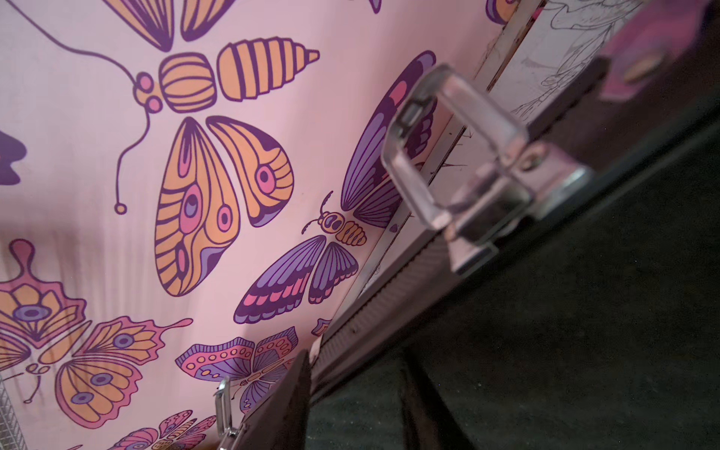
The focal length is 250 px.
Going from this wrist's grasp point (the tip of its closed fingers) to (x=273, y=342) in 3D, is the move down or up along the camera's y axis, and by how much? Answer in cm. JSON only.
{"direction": "down", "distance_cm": 13.7}

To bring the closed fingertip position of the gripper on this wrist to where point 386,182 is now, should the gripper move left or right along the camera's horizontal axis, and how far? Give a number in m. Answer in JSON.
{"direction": "right", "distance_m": 0.041}

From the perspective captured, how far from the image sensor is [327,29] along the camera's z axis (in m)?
0.19

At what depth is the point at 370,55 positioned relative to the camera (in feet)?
0.72

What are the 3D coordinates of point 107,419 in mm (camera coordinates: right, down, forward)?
(-344, 260, 353)

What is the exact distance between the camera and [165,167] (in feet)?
0.66

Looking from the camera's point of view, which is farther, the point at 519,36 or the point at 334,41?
the point at 519,36

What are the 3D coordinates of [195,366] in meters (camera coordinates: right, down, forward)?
(-0.231, 0.199, 0.369)

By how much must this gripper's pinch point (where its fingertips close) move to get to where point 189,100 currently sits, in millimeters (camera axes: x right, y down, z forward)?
(-119, -132, 87)

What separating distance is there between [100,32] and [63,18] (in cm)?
1.4

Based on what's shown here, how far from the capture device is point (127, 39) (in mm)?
152

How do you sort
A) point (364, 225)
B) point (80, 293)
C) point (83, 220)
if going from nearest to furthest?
point (83, 220) < point (80, 293) < point (364, 225)

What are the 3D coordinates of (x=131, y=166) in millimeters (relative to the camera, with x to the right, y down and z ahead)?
(-167, -38, 190)

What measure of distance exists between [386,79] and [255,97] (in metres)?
0.12

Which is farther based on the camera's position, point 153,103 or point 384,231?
point 384,231

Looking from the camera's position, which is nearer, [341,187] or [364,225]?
[341,187]

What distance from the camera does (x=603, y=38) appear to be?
0.18m

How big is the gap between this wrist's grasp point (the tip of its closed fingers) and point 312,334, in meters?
0.40

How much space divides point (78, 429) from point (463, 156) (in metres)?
0.59

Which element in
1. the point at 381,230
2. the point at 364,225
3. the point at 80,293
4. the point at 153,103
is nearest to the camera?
the point at 153,103

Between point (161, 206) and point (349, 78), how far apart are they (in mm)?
193

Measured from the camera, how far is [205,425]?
495mm

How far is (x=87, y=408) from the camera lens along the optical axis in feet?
1.06

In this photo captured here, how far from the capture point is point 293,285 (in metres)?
0.36

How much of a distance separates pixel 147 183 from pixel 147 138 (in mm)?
36

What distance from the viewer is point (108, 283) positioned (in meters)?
0.24

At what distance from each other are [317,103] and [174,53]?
10.3 centimetres
